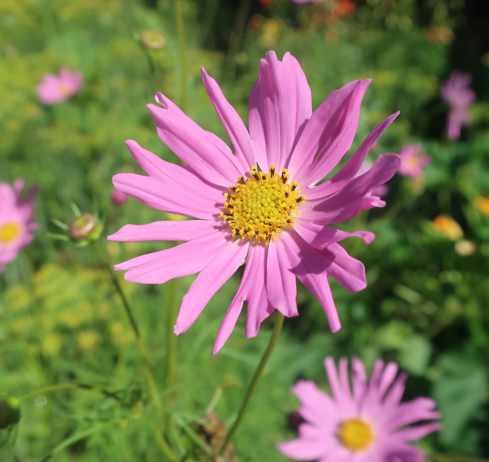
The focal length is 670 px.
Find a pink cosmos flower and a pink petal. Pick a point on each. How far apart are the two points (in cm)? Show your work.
Pink cosmos flower: at (256, 197), depth ~ 16.9 cm
Pink petal: at (278, 110), depth ~ 16.0 cm
Gap across the image ~ 2.1 cm
Depth gap = 16.9 - 16.0 = 0.9 cm
Distance = sqrt(gap across the image**2 + depth gap**2) = sqrt(2.1**2 + 0.9**2) = 2.3 cm
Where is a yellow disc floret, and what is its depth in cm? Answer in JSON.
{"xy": [261, 204], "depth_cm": 16.8}
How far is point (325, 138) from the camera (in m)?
0.156
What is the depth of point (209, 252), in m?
0.162
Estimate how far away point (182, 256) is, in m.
0.155
